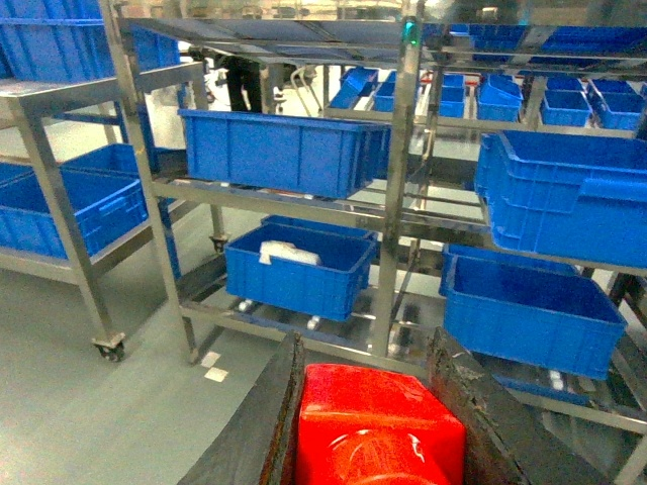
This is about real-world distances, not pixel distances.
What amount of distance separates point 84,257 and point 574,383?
143.0 cm

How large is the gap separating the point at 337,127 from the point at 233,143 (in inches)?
11.00

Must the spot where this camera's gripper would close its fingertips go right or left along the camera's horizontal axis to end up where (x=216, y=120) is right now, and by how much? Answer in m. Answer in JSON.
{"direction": "left", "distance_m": 0.286}

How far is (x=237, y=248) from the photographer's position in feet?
4.420

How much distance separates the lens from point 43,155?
1.054 m

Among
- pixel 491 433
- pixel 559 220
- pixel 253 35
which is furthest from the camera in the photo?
pixel 253 35

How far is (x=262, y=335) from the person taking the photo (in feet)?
3.990

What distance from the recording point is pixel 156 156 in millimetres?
1072

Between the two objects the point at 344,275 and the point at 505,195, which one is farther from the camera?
the point at 344,275

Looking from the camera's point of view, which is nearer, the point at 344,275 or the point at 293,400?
the point at 293,400

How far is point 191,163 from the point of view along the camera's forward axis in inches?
42.22

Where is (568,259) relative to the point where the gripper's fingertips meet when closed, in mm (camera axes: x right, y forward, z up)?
(434, 646, 11)

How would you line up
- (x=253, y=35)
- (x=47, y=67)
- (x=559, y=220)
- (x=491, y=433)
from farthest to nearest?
(x=47, y=67) > (x=253, y=35) > (x=559, y=220) > (x=491, y=433)

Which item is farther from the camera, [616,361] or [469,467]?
[616,361]

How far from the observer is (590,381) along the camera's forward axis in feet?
3.473

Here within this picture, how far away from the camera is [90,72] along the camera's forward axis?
121.8cm

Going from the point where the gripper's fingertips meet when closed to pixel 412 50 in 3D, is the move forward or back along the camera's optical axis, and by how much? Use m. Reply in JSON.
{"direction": "forward", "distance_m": 0.628}

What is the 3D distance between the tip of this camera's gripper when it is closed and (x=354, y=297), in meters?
1.188

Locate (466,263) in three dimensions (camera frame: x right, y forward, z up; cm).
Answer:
(45.9, 135.8, -3.5)

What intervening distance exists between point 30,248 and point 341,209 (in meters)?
1.079

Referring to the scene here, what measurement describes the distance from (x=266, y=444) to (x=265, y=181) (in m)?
0.991

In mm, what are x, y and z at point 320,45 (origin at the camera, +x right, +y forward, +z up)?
(-21, 1050, 538)

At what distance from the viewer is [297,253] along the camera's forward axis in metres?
1.222

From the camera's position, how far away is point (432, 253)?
5.762 ft

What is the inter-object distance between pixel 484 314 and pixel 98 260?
1.170m

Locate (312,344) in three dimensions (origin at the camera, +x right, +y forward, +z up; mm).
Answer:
(-46, 1163, -261)

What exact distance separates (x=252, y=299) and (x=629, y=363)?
111.4 centimetres
